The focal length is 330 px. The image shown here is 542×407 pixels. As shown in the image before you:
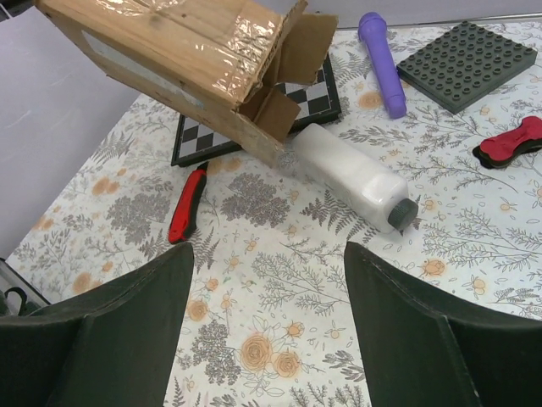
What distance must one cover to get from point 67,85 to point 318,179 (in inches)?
25.31

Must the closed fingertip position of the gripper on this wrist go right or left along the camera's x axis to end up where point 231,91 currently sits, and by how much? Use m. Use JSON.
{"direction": "left", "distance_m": 0.033}

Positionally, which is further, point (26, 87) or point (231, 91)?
point (26, 87)

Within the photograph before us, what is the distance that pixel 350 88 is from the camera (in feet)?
1.852

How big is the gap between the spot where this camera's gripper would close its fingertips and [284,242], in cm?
31.0

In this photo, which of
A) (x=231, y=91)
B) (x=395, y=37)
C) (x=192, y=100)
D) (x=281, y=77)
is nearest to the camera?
(x=231, y=91)

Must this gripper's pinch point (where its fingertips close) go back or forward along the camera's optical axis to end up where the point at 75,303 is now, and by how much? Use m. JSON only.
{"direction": "back", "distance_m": 0.069}

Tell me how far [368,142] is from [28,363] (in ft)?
1.609

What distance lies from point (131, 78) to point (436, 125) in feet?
1.325

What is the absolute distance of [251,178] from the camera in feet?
1.782

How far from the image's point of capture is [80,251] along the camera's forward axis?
2.024 feet

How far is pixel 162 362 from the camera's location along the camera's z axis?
109mm

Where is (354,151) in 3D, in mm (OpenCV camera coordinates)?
(100, -67, 400)

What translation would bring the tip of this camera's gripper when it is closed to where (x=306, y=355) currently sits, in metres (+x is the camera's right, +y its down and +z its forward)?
(0.041, 0.147, 0.222)

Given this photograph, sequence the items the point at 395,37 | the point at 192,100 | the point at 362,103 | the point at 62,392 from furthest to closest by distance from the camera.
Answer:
the point at 395,37
the point at 362,103
the point at 192,100
the point at 62,392

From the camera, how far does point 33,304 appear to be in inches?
22.23

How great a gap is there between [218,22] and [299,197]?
0.260 meters

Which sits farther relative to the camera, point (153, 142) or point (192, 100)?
point (153, 142)

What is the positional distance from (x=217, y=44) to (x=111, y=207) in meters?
0.466

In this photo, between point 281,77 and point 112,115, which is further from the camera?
point 112,115

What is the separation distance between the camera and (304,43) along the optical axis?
357 millimetres

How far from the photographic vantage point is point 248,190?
53.3 cm

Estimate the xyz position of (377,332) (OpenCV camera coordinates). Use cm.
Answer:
(3.4, 4.0, 10.5)

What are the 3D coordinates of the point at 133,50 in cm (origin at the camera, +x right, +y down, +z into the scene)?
(-12.5, -14.2, 29.9)

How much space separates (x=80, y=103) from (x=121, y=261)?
1.458 feet

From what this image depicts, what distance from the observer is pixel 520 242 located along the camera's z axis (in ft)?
1.142

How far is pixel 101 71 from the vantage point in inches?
31.32
